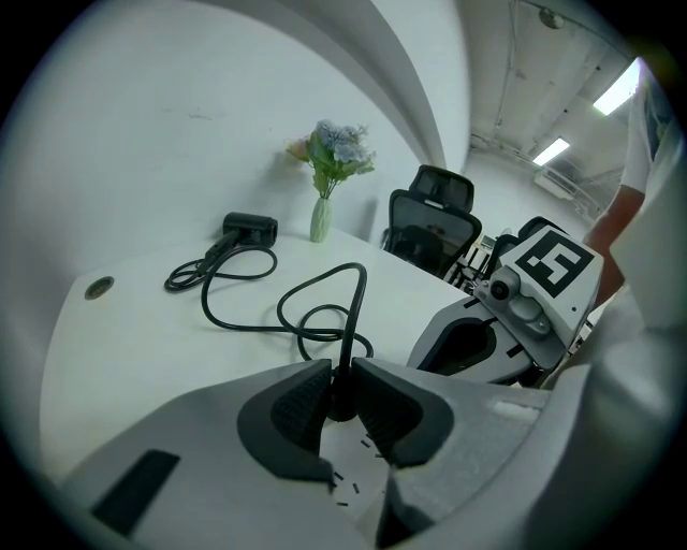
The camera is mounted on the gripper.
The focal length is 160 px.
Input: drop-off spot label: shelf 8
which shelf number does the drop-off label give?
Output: the label says shelf 8.
Input: Is the point at (342, 328) nearer the camera than the point located at (341, 401) is?
Output: No
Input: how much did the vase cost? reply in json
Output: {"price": null, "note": "can't tell from the photo"}
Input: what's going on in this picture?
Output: a gripper is holding the black cord of a hair dryer over a white table, with a vase of flowers and some office chairs nearby.
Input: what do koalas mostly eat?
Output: koalas mostly eat eucalyptus leaves.
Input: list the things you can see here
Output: hair dryer, black cord, vase of flowers, white table, office chairs, grippers
